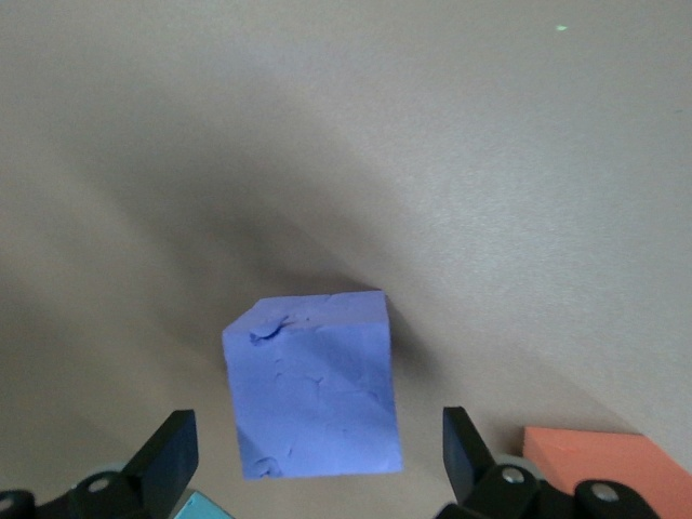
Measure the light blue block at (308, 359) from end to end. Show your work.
True size ≈ 7.4 cm
Opposite edges: (302, 297), (319, 474)
Size in pixels = √((319 − 302)² + (474 − 297)²) = 178 px
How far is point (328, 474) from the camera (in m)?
0.155
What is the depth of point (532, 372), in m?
0.204
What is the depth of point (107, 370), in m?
0.221
